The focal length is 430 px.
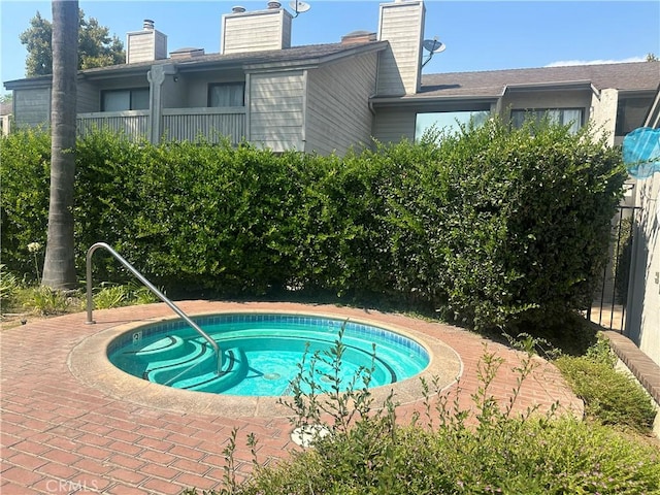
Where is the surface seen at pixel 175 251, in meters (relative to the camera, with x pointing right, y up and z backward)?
(-3.11, -0.07, -8.66)

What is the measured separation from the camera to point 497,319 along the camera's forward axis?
6.65 metres

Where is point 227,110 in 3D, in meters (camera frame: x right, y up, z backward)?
(-3.17, 4.22, -13.24)

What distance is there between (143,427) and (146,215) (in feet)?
20.4

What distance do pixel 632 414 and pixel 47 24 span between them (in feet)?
118

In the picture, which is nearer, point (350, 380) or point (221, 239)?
point (350, 380)

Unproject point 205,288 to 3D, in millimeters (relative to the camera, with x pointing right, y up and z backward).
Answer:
(-2724, -893, -9406)

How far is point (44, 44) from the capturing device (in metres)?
27.6

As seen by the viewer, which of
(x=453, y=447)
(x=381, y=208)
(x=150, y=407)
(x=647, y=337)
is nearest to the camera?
(x=453, y=447)

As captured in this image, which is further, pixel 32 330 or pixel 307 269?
pixel 307 269

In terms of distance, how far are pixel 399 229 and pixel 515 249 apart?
2.08 metres

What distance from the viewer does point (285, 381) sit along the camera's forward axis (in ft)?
19.1

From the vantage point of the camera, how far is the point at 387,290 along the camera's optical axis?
8.45 meters

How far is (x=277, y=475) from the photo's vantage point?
251 cm

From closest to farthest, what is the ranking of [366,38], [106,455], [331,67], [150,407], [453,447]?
[453,447]
[106,455]
[150,407]
[331,67]
[366,38]

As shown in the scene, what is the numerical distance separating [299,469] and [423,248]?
5545 millimetres

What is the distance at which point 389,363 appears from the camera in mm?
6391

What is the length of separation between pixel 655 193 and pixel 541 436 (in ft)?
17.7

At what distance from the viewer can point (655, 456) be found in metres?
2.94

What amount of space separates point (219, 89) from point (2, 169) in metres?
7.64

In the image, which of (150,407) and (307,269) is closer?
(150,407)

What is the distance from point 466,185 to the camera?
6816 millimetres

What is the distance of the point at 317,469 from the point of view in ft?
7.97
